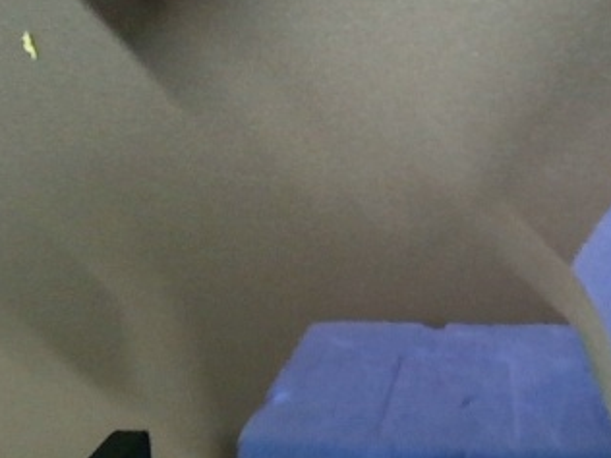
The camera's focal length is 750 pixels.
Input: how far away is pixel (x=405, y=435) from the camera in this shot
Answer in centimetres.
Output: 12 cm.
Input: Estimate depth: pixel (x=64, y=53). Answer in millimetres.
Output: 175 mm.
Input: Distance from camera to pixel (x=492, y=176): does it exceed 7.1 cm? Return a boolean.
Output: True
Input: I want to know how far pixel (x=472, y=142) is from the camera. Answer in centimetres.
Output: 16 cm.
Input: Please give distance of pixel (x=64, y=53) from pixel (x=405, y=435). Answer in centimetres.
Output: 11 cm.
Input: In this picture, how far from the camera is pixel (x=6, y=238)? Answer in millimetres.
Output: 187 mm.
